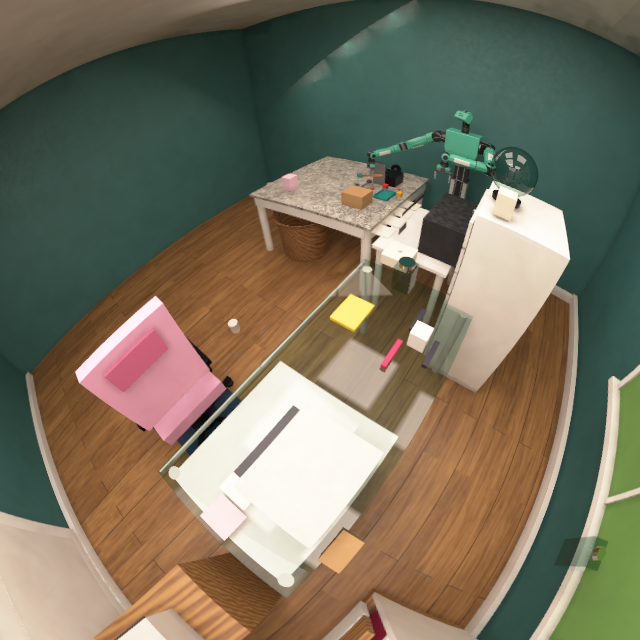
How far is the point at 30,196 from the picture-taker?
1.659 meters

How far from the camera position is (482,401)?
190.8cm

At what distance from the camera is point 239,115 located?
11.297 ft

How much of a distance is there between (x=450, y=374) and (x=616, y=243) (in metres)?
2.419

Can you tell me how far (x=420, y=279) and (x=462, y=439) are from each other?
1707 mm

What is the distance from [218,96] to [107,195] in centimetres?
213.9

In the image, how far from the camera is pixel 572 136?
1.431 m

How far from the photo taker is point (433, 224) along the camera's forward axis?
1742 mm

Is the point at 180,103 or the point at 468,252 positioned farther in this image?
the point at 180,103

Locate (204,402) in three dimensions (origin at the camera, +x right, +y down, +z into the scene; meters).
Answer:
(-0.700, 0.500, 1.535)

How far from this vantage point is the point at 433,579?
1124 mm

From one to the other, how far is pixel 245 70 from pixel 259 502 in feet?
16.797

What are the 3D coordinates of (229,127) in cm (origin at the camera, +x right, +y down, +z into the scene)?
(-140.9, -299.6, 344.5)

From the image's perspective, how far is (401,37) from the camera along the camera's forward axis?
1.751 m

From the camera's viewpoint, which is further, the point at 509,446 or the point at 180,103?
the point at 180,103

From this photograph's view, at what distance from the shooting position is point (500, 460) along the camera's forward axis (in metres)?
1.582

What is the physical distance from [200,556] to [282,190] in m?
3.366

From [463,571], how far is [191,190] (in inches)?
205.27

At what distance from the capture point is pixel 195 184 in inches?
139.87

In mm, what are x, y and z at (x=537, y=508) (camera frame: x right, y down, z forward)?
(1556, 1349, 1220)

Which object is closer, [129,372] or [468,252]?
[129,372]

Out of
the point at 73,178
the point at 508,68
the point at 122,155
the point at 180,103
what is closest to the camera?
the point at 508,68

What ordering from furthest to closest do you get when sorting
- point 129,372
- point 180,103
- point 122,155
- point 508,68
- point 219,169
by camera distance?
point 219,169
point 180,103
point 122,155
point 508,68
point 129,372
